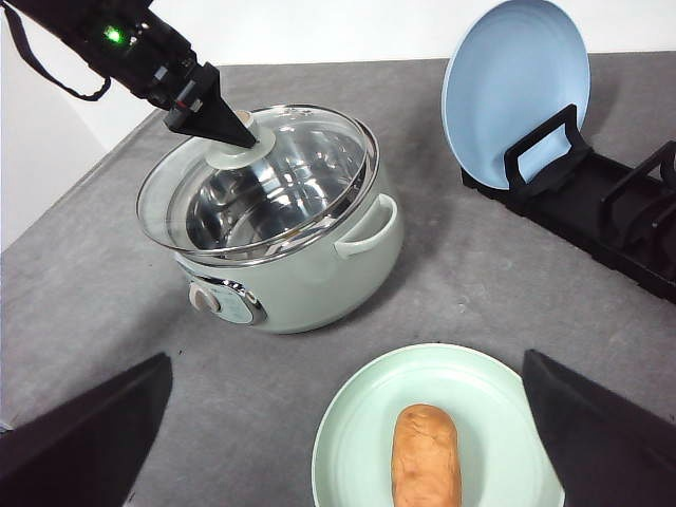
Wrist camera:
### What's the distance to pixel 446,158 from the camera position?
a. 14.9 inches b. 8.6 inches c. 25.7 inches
c

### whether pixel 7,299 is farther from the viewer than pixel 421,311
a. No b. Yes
b

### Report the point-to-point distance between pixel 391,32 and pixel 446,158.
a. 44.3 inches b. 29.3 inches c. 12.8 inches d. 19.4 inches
c

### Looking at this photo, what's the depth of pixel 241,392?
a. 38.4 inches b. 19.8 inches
b

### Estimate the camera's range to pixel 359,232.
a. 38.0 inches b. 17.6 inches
b

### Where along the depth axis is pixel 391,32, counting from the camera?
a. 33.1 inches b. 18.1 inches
a

